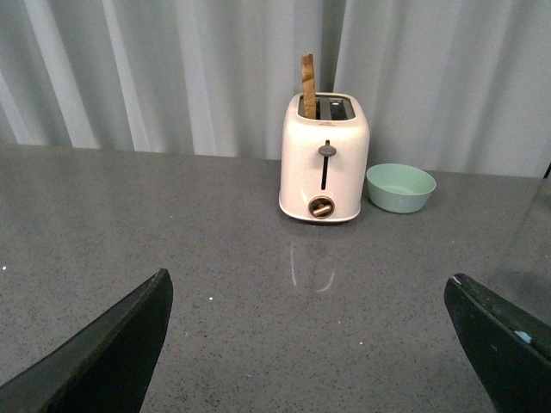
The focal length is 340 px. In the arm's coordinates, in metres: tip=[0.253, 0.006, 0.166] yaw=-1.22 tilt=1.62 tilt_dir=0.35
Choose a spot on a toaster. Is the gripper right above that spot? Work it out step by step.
Toaster: pixel (325, 156)
Going straight down, the gripper lands: below the picture
Gap right in the picture ≈ 0.064 m
Gap up in the picture ≈ 0.374 m
Picture right, in the arm's axes = (cos(yaw), sin(yaw)) = (cos(-1.22), sin(-1.22)) = (0.344, -0.939)
Picture up, in the arm's axes = (-sin(yaw), cos(yaw)) = (0.939, 0.344)
Move = gap right · picture right + gap up · picture up = 0.064 · (0.344, -0.939) + 0.374 · (0.939, 0.344) = (0.373, 0.069) m
New position = tip + move = (0.253, 0.006) + (0.373, 0.069) = (0.626, 0.075) m
Distance to move = √(0.373² + 0.069²) = 0.379 m
Lined up (within 0.02 m)? 0.379 ≥ 0.02, so no
